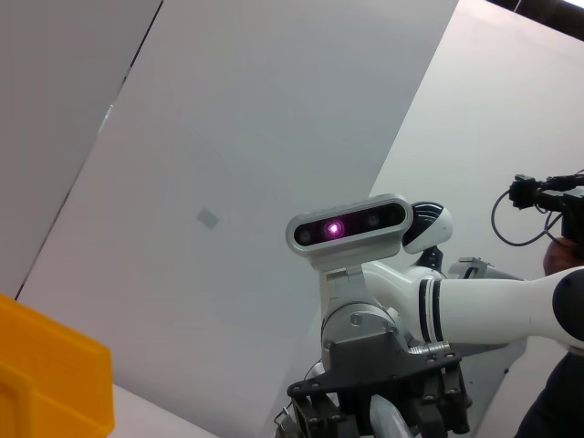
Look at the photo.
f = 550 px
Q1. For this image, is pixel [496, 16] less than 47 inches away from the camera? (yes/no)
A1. No

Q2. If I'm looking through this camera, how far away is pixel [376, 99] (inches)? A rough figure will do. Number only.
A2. 33

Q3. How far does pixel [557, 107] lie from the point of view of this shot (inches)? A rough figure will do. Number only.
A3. 104

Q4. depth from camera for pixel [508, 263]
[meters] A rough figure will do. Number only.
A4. 2.63

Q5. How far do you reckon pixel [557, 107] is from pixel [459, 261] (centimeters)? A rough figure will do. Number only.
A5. 108

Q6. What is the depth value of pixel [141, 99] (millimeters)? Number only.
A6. 823

